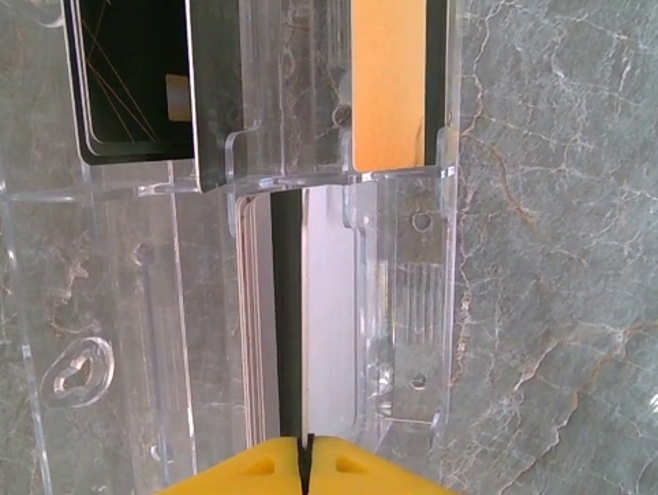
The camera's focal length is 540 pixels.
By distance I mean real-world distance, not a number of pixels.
The distance from pixel (x=82, y=436) to pixel (x=410, y=294) is 17.2 centimetres.
Measured from the camera, the closer of pixel (x=82, y=436) and pixel (x=643, y=78) is pixel (x=643, y=78).
The distance between the lens and pixel (x=94, y=60) is 11.2 centimetres.
The range from the camera to pixel (x=410, y=294) is 20.2 centimetres.
From pixel (x=643, y=78) to pixel (x=462, y=167) it is 6.1 centimetres.
